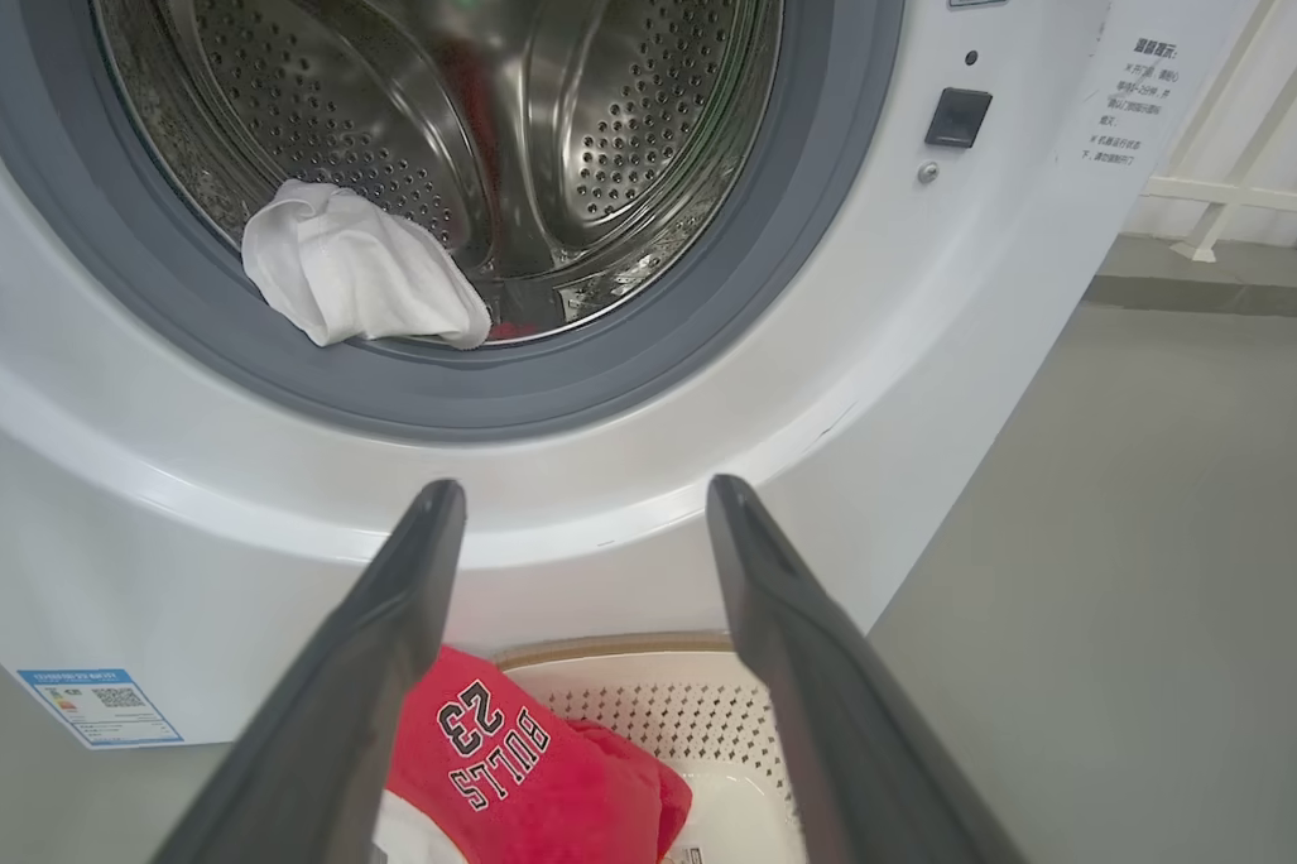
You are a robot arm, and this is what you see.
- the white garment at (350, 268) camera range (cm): 32.7
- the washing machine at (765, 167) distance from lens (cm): 27.4
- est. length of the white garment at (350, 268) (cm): 13.8
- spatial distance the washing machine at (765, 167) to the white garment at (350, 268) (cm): 21.6
